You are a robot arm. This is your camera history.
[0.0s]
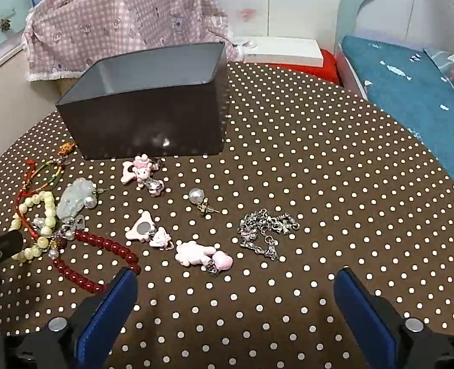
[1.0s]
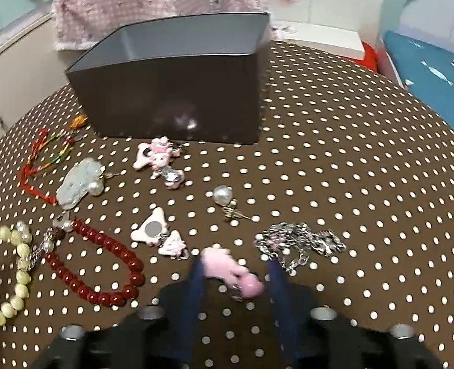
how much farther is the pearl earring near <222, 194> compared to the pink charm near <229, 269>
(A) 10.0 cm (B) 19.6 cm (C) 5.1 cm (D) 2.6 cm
D
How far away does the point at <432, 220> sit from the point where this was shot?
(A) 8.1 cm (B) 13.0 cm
B
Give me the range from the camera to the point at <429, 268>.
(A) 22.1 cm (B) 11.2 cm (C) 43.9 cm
B
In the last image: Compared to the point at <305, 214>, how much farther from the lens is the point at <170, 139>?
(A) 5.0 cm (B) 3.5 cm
A
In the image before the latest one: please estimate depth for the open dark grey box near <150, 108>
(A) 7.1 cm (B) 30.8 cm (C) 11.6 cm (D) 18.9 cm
D
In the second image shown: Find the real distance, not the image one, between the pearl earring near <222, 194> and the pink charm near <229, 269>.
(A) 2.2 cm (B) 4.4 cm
B
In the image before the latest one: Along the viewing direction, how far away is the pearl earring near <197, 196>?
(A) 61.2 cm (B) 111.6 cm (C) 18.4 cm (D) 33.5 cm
C
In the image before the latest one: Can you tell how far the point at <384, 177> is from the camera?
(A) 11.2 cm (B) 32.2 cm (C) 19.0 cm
C
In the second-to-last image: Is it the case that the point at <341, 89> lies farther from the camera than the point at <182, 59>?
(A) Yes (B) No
A
